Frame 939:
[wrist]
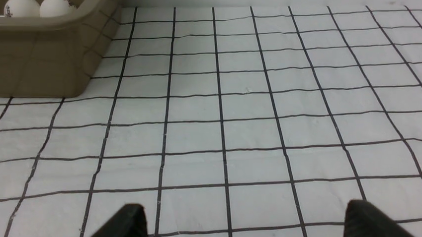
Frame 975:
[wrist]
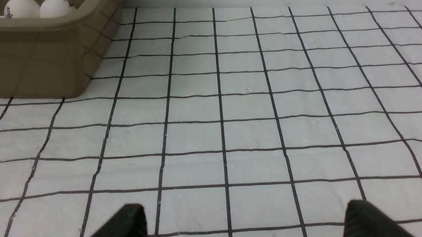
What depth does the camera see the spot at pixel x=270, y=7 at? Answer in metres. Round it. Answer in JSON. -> {"estimate_m": 0.58}
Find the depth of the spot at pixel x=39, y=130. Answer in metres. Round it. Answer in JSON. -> {"estimate_m": 0.39}
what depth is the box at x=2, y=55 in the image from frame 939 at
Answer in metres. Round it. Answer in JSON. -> {"estimate_m": 0.39}
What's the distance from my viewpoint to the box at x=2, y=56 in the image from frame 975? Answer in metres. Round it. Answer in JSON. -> {"estimate_m": 0.39}
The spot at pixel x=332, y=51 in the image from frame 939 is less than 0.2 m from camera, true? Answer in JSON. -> {"estimate": false}
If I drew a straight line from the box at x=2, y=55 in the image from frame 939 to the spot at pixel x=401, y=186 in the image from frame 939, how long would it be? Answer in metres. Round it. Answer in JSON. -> {"estimate_m": 0.33}
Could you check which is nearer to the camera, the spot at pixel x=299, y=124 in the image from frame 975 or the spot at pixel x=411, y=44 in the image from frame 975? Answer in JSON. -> {"estimate": "spot at pixel x=299, y=124 in the image from frame 975"}
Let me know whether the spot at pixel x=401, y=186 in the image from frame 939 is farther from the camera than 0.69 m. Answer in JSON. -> {"estimate": false}
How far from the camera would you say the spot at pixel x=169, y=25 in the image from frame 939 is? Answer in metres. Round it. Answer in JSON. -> {"estimate_m": 0.55}
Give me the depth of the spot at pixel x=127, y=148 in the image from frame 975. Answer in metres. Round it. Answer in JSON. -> {"estimate_m": 0.37}
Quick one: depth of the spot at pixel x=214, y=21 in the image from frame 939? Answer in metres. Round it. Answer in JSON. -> {"estimate_m": 0.55}
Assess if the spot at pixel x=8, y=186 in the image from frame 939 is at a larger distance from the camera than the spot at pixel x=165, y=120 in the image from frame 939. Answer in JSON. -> {"estimate": false}
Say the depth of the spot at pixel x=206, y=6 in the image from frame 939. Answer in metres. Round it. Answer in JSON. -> {"estimate_m": 0.58}
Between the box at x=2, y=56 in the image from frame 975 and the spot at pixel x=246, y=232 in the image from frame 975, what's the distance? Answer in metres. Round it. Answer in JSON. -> {"estimate_m": 0.25}
